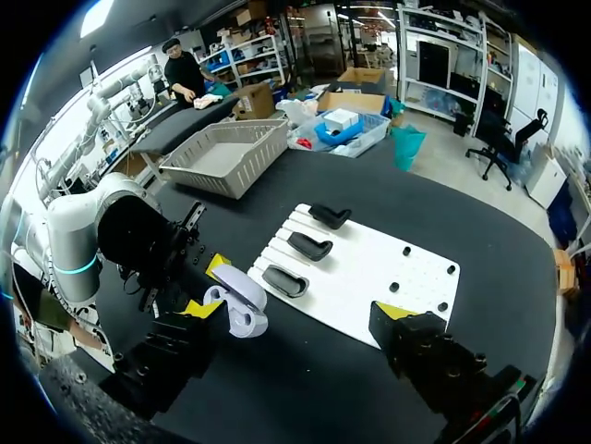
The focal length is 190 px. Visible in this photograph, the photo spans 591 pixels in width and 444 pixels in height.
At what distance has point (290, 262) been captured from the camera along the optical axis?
0.938ft

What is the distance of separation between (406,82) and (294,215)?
3.127 m

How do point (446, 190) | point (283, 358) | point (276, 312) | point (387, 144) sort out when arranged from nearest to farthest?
point (283, 358), point (276, 312), point (446, 190), point (387, 144)

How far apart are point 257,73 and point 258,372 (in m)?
3.996

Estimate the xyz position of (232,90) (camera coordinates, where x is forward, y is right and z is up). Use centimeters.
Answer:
(309.1, -140.2, 296.0)

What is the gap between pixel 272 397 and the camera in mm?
183

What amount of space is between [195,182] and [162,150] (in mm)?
779

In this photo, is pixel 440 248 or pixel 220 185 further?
pixel 220 185

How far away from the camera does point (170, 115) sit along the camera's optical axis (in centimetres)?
249.3

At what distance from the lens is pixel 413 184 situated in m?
0.344

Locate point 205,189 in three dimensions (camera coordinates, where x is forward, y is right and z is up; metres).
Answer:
(0.438, -0.235, 0.108)

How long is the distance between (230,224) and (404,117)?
2809mm

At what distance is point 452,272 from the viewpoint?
21.7 centimetres

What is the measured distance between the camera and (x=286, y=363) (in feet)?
0.689

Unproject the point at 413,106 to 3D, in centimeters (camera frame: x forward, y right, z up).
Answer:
(205.0, 166.1, 183.3)

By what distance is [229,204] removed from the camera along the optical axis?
1.307 ft

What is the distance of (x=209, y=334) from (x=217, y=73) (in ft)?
16.101

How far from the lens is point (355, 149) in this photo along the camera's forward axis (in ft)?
1.918

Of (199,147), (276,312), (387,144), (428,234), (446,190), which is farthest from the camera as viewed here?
(387,144)

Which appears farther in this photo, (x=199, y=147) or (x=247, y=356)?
(x=199, y=147)

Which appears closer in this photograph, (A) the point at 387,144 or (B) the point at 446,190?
(B) the point at 446,190

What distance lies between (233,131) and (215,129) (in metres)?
0.090

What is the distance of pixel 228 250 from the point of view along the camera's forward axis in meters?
0.328
